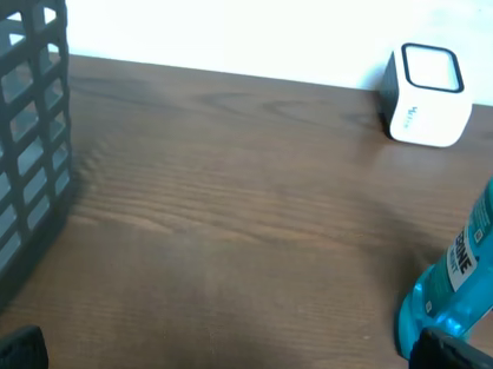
From the wrist camera view, is the Listerine bottle near x=490, y=265 on the gripper's left side?
[A] No [B] Yes
Answer: [A]
How far is the Listerine bottle near x=490, y=265 beyond where the jaws currently end, along the gripper axis?
[A] 18.7 centimetres [B] 39.7 centimetres [C] 4.2 centimetres [D] 8.8 centimetres
Answer: [D]
